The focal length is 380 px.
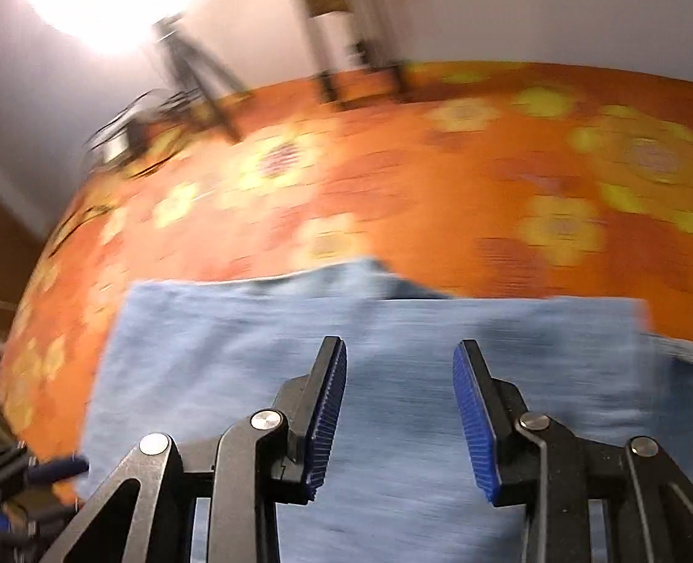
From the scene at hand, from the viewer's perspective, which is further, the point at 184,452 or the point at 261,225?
the point at 261,225

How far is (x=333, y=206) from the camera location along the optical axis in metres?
0.360

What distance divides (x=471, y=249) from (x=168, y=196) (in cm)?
41.1

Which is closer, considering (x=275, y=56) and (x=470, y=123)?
(x=470, y=123)

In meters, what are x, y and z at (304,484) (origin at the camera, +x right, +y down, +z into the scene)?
(-0.010, 0.042, 0.071)

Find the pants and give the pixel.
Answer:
(394,357)

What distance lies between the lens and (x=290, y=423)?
85mm

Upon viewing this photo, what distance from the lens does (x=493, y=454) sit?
0.235 feet

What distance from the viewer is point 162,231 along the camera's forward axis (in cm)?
44.5

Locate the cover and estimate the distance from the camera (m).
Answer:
(578, 184), 0.282 m

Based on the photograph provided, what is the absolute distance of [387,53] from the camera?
1.421 feet

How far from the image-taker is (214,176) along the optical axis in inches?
18.21

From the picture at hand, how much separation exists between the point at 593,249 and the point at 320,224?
0.242 meters

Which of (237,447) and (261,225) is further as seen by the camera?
(261,225)

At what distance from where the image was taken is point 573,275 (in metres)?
0.248

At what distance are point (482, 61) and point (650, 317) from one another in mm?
367

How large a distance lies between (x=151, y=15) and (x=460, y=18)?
18.15 inches

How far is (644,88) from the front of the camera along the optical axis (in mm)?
310

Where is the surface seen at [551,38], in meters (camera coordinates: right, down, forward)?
(0.237, -0.291, 0.337)
